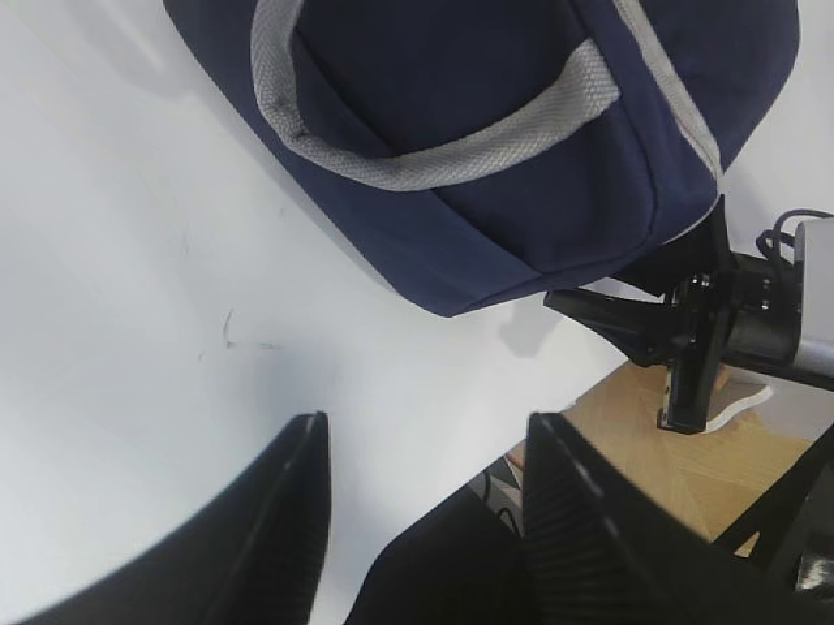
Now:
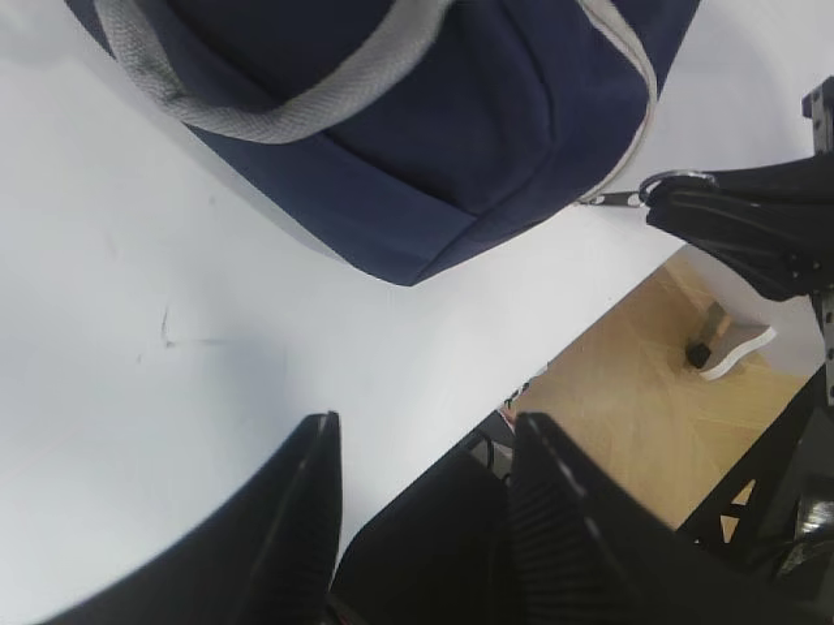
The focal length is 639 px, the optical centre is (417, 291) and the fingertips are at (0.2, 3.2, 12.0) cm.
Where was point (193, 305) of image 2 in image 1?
[255, 309]
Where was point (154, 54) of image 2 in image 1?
[289, 95]
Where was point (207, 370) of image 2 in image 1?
[260, 372]
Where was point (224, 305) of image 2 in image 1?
[283, 313]
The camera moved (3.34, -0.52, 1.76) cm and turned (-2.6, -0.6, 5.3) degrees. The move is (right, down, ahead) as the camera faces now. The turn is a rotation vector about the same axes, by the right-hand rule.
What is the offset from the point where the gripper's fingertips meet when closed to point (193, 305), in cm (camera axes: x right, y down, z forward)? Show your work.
Same point in image 1: (255, 309)
Lens distortion: small
With the camera's turn undone = (255, 309) rotated by (2.6, 0.6, -5.3) degrees = (263, 295)
Shift in x = 263 − 193 = 70 px
Pixels from centre = 263 − 417 = -154 px
Depth = (focal length × move right − pixels from centre × move ahead) / shift = (639 × 3.34 − (-154) × 1.76) / 70 = (2134.26 − (-271.04)) / 70 = 2405.3 / 70 = 34.4 cm
Right of the camera = (x − centre x) × depth / focal length = (193 − 417) × 34.4 / 639 = -12.1 cm
Down from the camera = (y − centre y) × depth / focal length = (305 − 291) × 34.4 / 639 = 0.8 cm
From the fingertips = (right, down, depth) − fingertips = (-12.1, 0.8, 34.4) − (0.2, 3.2, 12.0) = (-12.3, -2.4, 22.4) cm
Between the fingers? no
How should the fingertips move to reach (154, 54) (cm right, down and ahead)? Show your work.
Same point in image 1: (289, 95)
Lens distortion: small
With the camera's turn undone = (289, 95) rotated by (2.6, 0.6, -5.3) degrees = (275, 76)
Shift in x = 275 − 154 = 121 px
Pixels from centre = 275 − 417 = -142 px
Depth = (focal length × move right − pixels from centre × move ahead) / shift = (639 × 3.34 − (-142) × 1.76) / 121 = (2134.26 − (-249.92)) / 121 = 2384.18 / 121 = 19.7 cm
Right of the camera ≈ -8.0 cm
Down from the camera ≈ -7.2 cm
From the fingertips = (right, down, depth) − fingertips = (-8.0, -7.2, 19.7) − (0.2, 3.2, 12.0) = (-8.2, -10.4, 7.7) cm
Between the fingers? no
